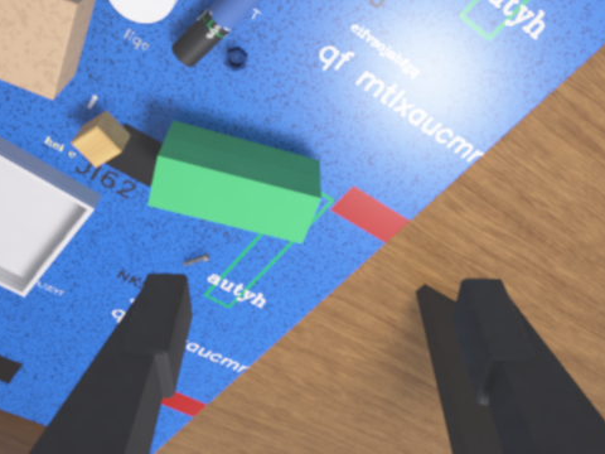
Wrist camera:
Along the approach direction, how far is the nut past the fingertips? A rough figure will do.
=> about 246 millimetres
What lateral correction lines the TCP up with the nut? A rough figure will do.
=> left: 47 millimetres
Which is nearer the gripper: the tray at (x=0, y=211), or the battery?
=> the battery
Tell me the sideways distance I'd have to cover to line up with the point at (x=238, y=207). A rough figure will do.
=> left: 44 millimetres
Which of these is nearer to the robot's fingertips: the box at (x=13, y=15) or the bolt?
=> the box
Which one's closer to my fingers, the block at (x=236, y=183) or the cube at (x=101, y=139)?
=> the block
